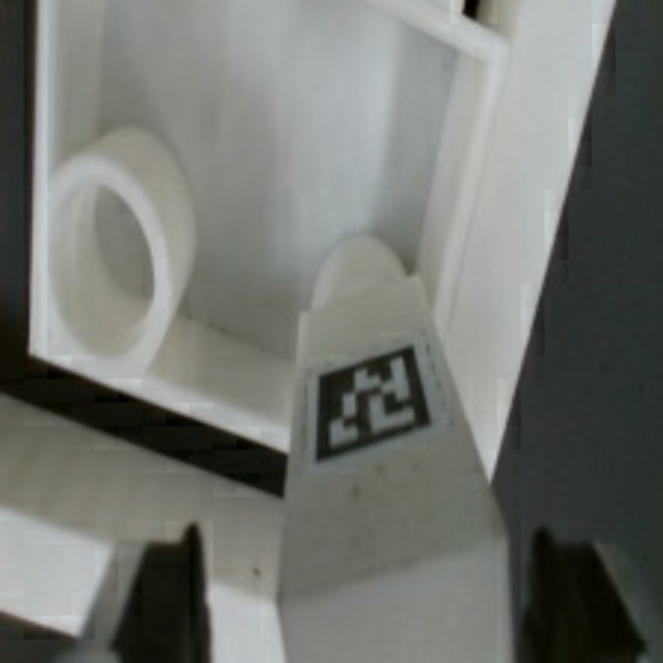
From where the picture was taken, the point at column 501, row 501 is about 167 mm away.
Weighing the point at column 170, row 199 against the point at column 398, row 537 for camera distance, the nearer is the point at column 398, row 537.
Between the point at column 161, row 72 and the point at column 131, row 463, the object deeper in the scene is the point at column 131, row 463.
